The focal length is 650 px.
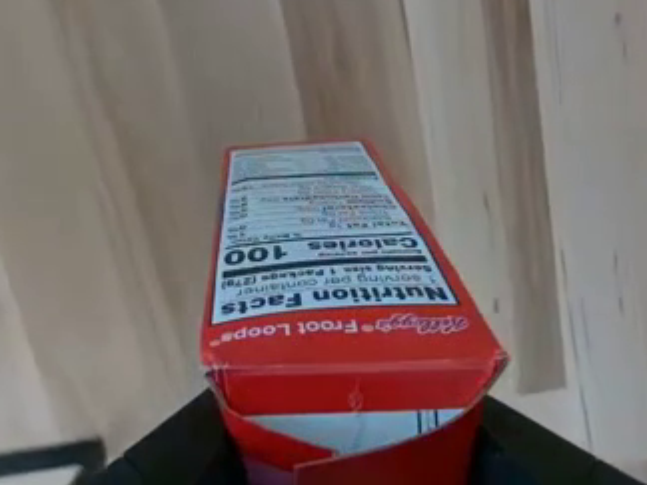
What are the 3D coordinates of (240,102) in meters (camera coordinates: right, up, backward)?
(-0.032, 0.053, -0.252)

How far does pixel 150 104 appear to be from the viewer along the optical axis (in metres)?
0.251

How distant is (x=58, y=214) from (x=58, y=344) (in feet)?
0.186

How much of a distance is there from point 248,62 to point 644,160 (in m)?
0.155

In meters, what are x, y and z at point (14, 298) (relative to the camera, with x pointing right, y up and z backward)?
(-0.131, -0.024, -0.266)

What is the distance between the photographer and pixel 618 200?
0.852 feet

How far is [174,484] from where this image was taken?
6.5 cm

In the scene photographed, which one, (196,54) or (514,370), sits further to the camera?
(514,370)

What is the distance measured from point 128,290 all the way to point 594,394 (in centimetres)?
20.1

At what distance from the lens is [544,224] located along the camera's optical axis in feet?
0.857

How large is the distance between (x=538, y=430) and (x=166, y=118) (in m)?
0.204

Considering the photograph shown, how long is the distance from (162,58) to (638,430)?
0.249 metres

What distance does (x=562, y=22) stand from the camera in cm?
24.7

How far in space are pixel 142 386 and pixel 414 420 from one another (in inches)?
8.57

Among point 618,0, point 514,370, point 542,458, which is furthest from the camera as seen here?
point 514,370

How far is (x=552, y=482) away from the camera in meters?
0.068

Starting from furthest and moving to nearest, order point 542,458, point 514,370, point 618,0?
1. point 514,370
2. point 618,0
3. point 542,458

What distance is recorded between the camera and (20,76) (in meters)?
0.249

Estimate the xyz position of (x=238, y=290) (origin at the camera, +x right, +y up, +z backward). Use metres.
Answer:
(-0.013, -0.007, -0.096)

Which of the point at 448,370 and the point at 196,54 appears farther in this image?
the point at 196,54

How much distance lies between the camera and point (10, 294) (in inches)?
10.47

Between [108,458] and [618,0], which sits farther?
[108,458]

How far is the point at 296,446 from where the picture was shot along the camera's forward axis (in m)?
0.081
